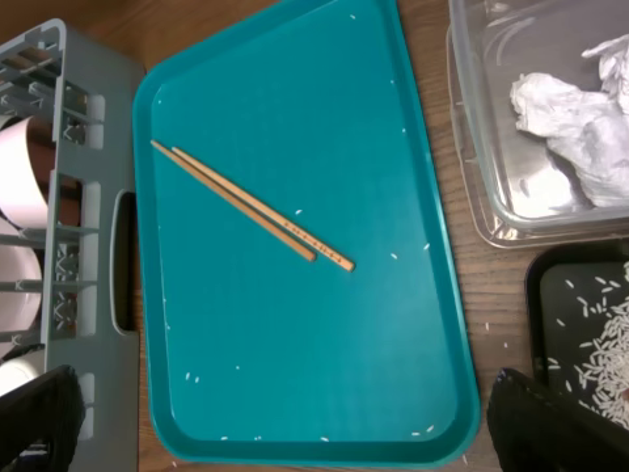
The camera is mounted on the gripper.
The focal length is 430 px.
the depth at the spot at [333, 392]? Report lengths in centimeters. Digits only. 35.1
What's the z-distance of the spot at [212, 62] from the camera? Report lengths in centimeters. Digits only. 44.9
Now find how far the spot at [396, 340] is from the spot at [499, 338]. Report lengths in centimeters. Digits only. 7.3
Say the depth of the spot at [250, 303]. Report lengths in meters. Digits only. 0.392
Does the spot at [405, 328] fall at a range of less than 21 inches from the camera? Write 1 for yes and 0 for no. 1
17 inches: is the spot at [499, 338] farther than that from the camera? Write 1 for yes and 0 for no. 0
